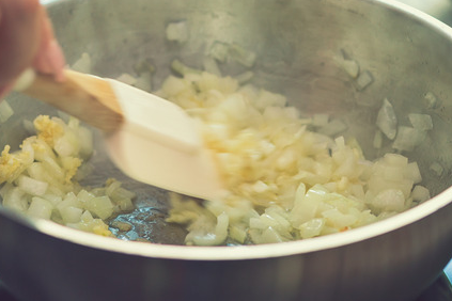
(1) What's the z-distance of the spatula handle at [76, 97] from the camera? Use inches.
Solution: I'd estimate 20.7 inches.
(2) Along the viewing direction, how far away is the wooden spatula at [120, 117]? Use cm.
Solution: Roughly 54.8 centimeters from the viewpoint.
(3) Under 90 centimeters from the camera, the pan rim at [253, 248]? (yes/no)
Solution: Yes.
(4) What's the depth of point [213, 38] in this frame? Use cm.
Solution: Roughly 66.8 centimeters.
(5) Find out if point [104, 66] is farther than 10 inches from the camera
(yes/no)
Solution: Yes.
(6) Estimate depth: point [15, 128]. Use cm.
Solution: 62.5 centimeters from the camera.
